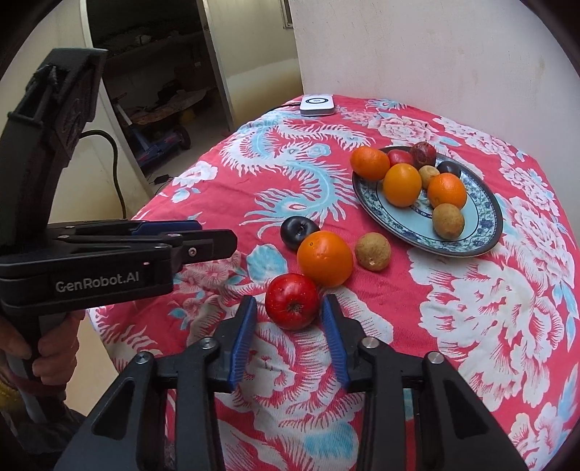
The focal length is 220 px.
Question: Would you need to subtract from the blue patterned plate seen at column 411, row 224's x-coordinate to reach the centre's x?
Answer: Yes

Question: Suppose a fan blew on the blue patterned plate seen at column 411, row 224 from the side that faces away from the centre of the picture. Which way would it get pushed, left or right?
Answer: Left

